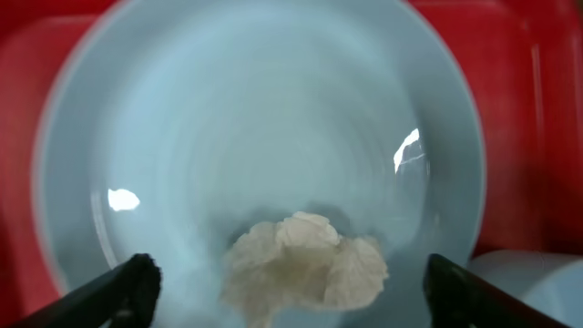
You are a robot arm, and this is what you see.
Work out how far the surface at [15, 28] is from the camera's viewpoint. 11.6 cm.
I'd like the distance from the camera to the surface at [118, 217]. 12.8 cm.
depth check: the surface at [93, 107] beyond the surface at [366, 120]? No.
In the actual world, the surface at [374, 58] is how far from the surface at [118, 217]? 13.6 cm.
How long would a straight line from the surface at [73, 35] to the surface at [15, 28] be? 1.9 cm.
